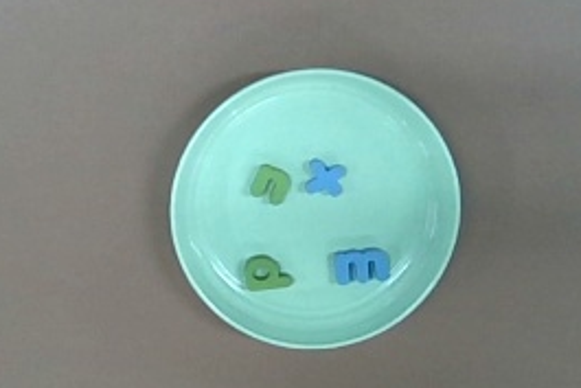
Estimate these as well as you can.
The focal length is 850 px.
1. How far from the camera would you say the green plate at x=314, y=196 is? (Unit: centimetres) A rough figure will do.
Approximately 61 cm.
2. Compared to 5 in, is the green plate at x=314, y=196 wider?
yes
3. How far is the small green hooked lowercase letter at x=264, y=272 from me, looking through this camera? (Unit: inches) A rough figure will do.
About 24 in from the camera.
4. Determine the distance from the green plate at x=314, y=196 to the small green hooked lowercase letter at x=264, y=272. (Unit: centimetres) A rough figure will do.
Approximately 7 cm.
